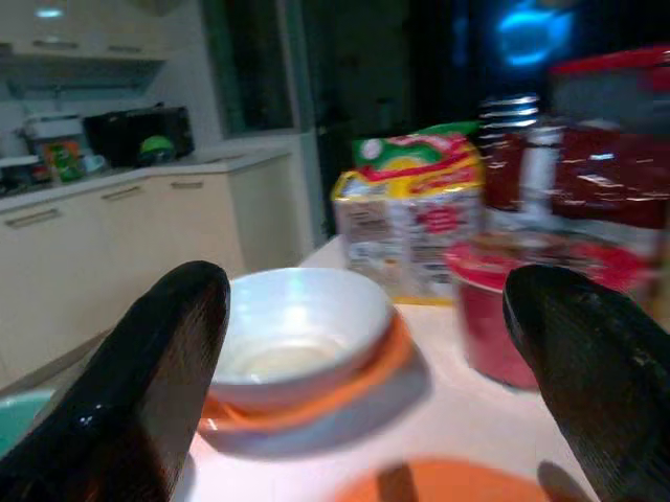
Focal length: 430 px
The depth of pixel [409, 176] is 42.7 centimetres.
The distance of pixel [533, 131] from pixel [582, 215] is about 7.9 centimetres.
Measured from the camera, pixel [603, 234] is 32.6 centimetres away.
